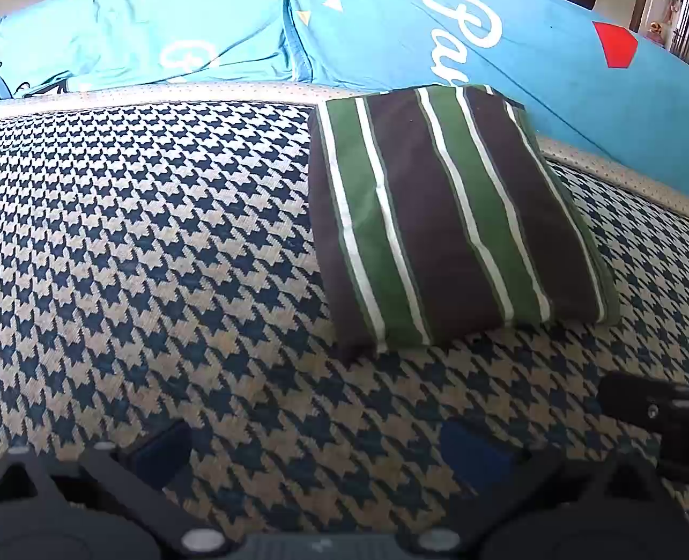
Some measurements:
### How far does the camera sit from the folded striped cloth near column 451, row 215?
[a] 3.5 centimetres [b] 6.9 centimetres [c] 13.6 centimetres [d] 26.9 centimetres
d

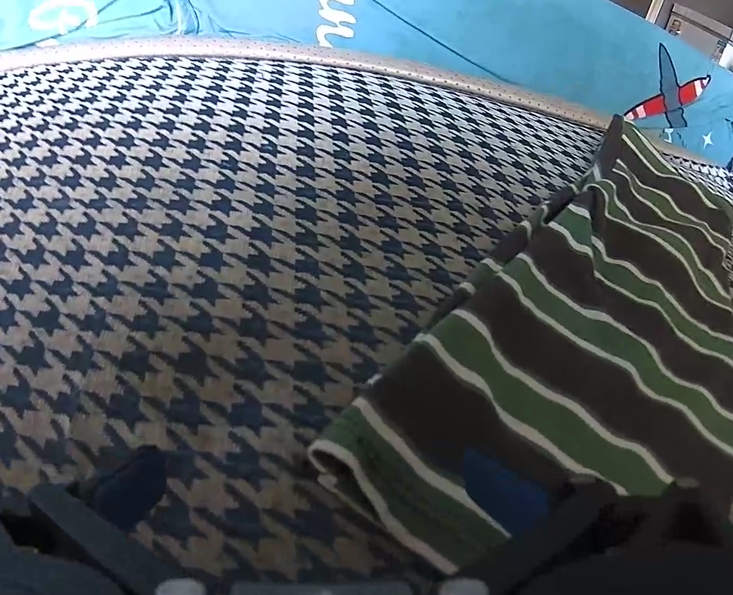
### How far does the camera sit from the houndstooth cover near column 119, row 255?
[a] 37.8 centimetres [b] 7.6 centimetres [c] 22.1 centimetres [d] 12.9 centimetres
c

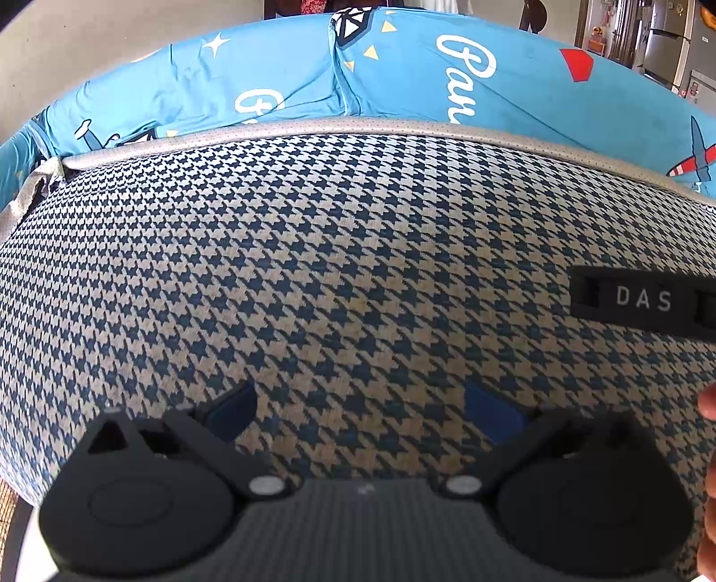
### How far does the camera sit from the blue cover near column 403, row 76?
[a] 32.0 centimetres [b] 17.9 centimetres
a

